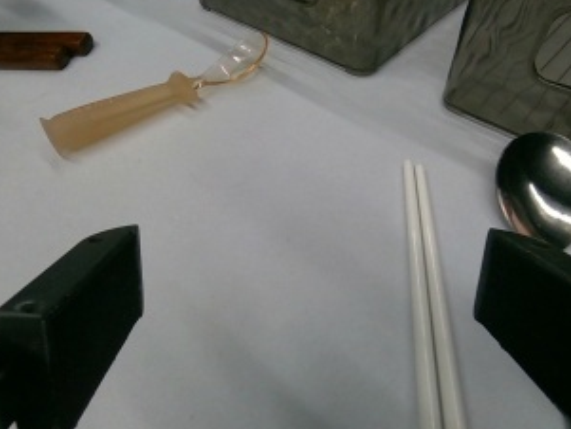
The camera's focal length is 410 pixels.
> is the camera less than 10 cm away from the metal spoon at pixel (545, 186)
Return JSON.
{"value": false}
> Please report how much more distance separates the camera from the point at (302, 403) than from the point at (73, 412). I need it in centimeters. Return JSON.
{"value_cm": 6.6}
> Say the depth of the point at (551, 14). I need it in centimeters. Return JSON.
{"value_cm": 15.6}
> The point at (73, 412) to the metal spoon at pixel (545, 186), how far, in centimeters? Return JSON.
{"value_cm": 17.3}
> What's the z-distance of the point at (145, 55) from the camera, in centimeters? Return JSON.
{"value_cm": 26.0}
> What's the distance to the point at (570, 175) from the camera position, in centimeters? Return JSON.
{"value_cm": 16.5}
